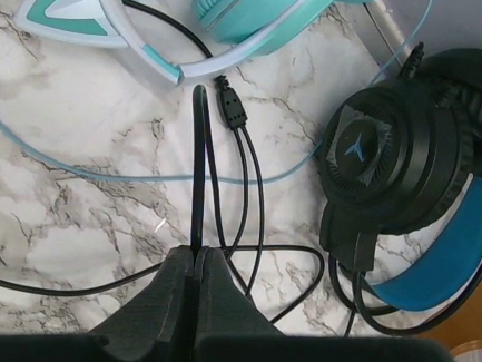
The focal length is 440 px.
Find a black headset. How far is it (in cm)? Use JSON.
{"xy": [461, 114], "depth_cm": 26.1}
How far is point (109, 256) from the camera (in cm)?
28.1
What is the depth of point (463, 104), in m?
0.271
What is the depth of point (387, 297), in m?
0.347
